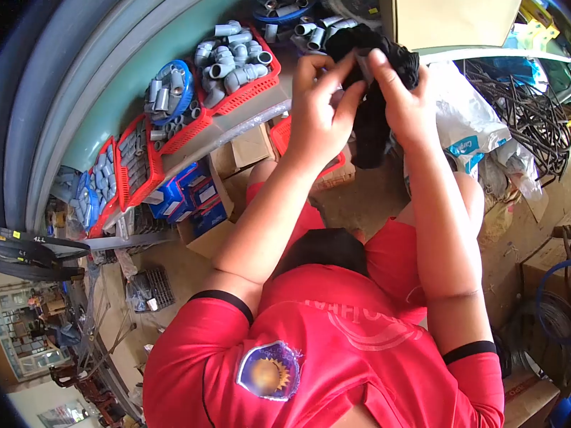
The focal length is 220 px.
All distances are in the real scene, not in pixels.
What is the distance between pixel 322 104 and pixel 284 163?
92 mm

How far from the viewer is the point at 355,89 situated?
0.690 feet

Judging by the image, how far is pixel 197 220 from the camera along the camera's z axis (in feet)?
3.567

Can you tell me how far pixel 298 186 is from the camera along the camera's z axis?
27.9cm

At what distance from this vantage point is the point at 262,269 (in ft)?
1.121

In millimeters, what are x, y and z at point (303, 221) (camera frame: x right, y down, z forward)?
(46, 20, 576)

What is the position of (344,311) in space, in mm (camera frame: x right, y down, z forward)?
(81, 135, 274)

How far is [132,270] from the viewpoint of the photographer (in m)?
1.259

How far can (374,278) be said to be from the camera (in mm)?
392

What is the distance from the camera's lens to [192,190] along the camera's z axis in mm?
963

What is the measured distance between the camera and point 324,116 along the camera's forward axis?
0.220 m

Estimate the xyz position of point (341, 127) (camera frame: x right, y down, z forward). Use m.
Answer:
(0.062, -0.099, 0.230)

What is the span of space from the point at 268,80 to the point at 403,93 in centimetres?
34.7

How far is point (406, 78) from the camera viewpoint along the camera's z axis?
16.8 cm

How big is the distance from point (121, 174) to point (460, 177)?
2.955ft
